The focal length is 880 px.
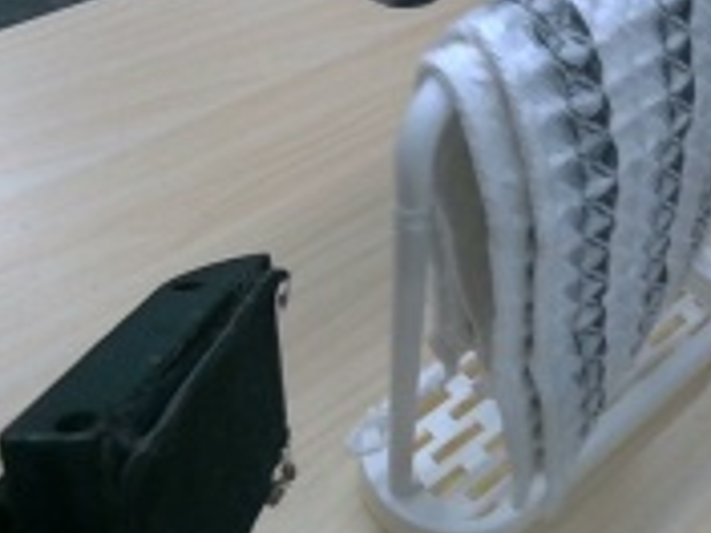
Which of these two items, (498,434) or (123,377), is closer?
(123,377)

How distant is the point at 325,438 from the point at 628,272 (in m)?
0.152

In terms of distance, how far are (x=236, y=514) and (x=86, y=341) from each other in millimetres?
287

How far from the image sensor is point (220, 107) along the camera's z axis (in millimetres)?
445

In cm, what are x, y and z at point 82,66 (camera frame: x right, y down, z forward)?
(-13.2, -10.0, 46.8)

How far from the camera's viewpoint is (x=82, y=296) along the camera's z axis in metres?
0.373

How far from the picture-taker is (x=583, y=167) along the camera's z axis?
172mm

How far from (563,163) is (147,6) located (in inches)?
15.23

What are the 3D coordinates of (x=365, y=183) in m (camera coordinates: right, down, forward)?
(0.006, -0.038, 0.406)

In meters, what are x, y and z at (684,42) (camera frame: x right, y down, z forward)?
(0.073, -0.050, 0.185)

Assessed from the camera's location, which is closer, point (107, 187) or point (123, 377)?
point (123, 377)

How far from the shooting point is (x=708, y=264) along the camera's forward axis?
0.333 metres

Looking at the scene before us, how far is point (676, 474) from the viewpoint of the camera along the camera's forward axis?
1.004 feet

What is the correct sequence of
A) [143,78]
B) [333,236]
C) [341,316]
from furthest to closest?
[143,78], [333,236], [341,316]

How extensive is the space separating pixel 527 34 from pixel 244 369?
96 mm

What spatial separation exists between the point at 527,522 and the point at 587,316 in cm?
10.9

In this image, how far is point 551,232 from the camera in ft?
0.564

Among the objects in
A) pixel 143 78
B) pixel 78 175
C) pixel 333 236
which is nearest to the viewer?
pixel 333 236

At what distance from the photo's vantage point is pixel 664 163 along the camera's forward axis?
0.199 meters

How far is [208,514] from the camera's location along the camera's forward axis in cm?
8.1

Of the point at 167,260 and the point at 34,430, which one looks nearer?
the point at 34,430

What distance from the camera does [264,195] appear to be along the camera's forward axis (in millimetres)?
405

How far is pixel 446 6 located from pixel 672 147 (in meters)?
0.319
